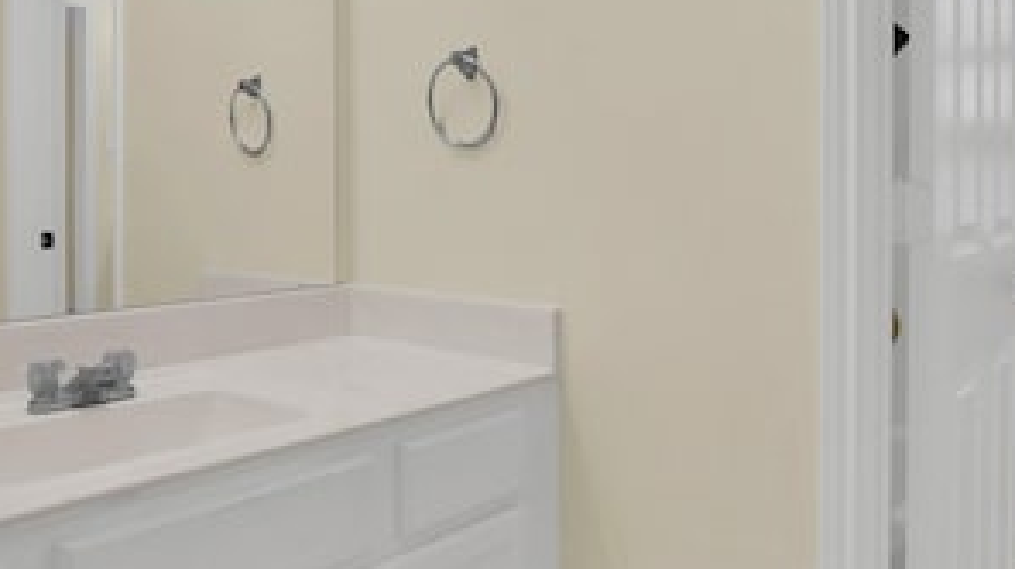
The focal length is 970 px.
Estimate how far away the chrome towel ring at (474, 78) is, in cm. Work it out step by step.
Endpoints: (463, 46), (463, 151)
True size ≈ 19.5 cm
Apparent size = 151 - 46 = 105 px
Distance from the camera = focal length × true size / apparent size = 970 × 19.5 / 105 = 180.1 cm
